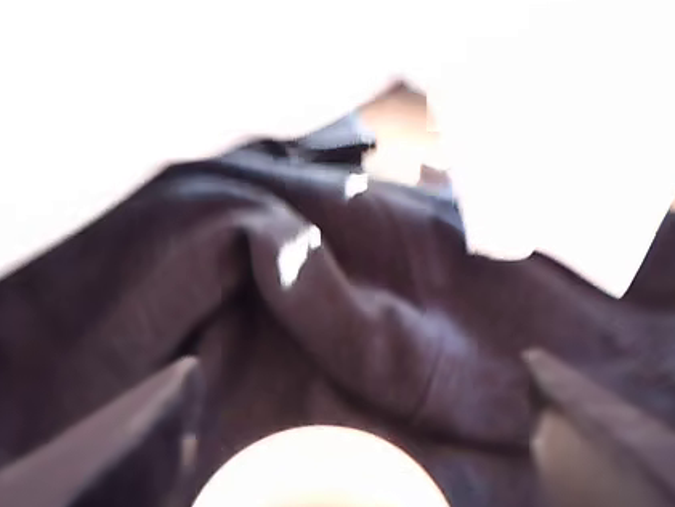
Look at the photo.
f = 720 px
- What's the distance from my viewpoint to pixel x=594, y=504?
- Depth: 10.8 cm.
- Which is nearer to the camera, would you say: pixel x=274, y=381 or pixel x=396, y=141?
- Pixel x=274, y=381 is nearer.
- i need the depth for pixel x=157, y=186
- About 33.6 cm from the camera.
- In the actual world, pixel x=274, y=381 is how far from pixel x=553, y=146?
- ~15.7 cm
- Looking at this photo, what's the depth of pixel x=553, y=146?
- Depth: 30.5 cm.
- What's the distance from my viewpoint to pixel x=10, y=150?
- I'd estimate 26.3 cm.
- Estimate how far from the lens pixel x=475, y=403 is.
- It's about 31.9 cm away.
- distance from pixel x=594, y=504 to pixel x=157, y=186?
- Estimated: 26.7 cm.
